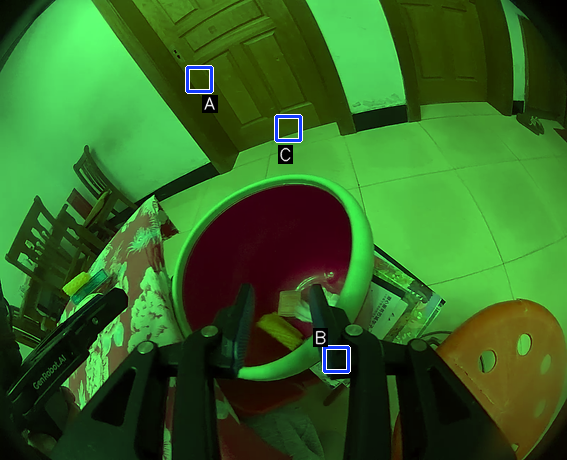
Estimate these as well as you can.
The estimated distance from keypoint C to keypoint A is 29 inches.
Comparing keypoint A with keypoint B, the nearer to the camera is keypoint B.
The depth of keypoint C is 55 inches.
